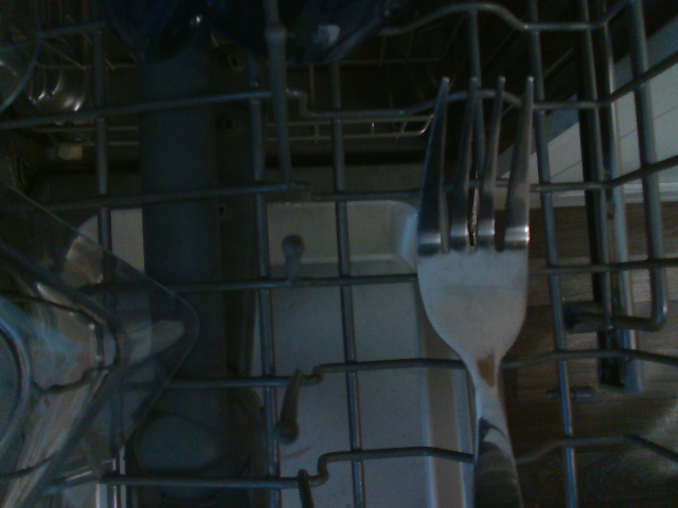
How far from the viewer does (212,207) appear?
23.0 centimetres

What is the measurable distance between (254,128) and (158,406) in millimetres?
99

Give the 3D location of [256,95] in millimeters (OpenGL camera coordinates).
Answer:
(-27, 50, -212)

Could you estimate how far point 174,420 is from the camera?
8.51 inches

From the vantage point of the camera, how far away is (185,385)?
212 mm

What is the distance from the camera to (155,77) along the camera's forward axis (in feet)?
0.737

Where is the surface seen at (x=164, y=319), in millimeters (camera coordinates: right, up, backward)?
(-57, -23, -208)

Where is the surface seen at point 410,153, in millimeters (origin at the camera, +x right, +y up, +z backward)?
(67, 89, -610)

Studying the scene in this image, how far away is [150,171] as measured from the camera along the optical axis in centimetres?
22.6

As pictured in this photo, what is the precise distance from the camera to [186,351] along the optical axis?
21.6 centimetres

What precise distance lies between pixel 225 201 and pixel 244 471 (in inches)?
4.00

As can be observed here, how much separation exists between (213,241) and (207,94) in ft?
0.167

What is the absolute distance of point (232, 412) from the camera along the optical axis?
9.00 inches

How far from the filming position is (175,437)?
0.707ft

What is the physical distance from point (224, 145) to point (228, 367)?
8.9 centimetres

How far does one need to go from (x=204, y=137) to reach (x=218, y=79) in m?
0.037

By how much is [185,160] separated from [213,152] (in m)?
0.012

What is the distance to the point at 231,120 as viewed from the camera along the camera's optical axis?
26.0cm
